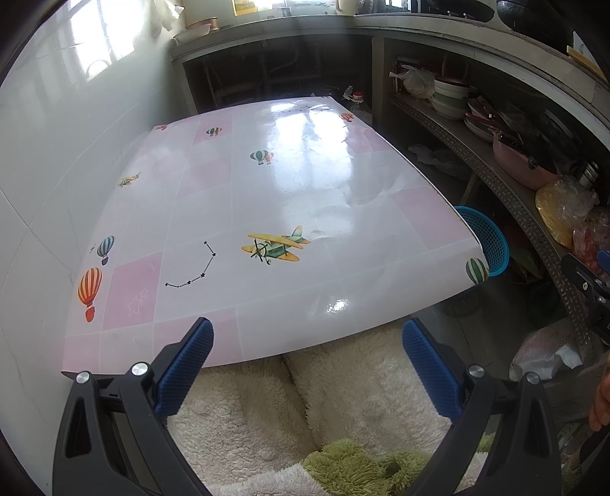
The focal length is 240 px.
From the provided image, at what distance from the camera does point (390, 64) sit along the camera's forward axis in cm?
72.3

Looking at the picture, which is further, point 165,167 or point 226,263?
point 165,167

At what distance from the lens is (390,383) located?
167 millimetres

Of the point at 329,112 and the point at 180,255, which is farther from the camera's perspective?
the point at 329,112

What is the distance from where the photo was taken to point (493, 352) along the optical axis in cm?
50.7

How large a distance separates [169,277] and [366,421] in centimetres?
23.8

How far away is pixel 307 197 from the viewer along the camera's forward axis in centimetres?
27.3

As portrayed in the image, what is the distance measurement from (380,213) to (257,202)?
0.145m

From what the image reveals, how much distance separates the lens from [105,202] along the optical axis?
0.351 m

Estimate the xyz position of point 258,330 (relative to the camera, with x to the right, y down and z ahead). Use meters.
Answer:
(-0.038, 0.060, 0.183)

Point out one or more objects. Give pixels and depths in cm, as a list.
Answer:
- table (236, 205): 27.8 cm

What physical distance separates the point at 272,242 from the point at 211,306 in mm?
88

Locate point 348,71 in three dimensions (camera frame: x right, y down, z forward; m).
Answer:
(0.269, -1.140, 1.108)

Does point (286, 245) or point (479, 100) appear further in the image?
point (479, 100)

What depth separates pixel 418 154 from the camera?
1045mm

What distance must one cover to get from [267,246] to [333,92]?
1.180 meters

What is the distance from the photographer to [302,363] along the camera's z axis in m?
0.205

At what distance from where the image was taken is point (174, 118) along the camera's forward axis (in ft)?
2.565
